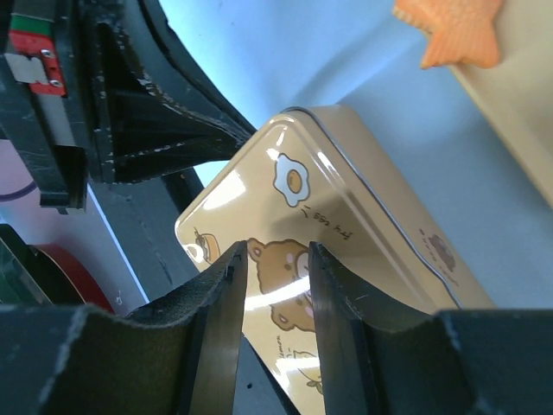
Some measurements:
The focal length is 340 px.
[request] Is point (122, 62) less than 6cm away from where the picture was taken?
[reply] nope
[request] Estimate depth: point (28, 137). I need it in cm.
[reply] 11cm
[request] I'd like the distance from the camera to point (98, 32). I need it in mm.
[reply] 90mm
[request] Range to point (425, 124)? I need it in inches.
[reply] 7in
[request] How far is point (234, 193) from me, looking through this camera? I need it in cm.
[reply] 17cm
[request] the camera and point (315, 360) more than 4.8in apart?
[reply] yep
